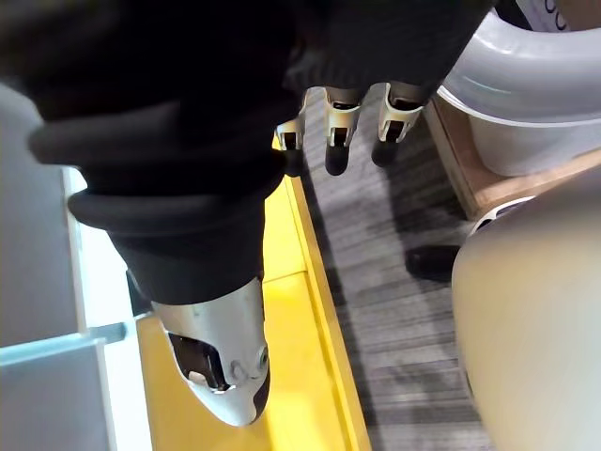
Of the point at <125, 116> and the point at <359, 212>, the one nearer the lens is the point at <125, 116>.
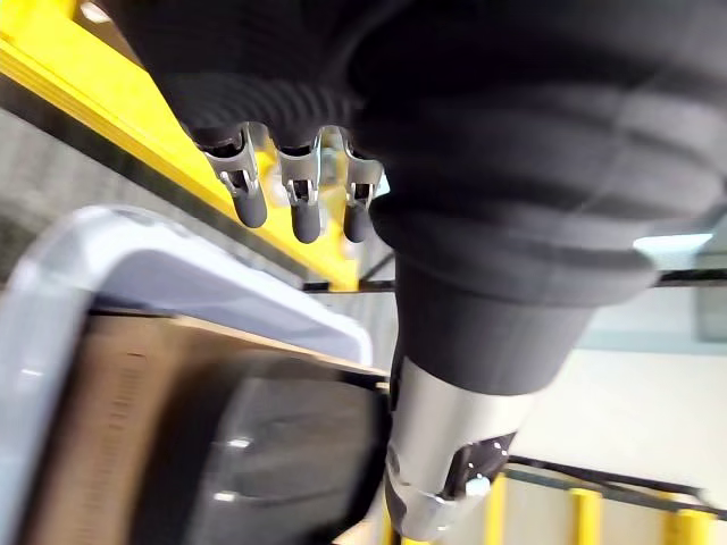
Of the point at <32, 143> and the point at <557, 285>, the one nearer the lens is the point at <557, 285>.
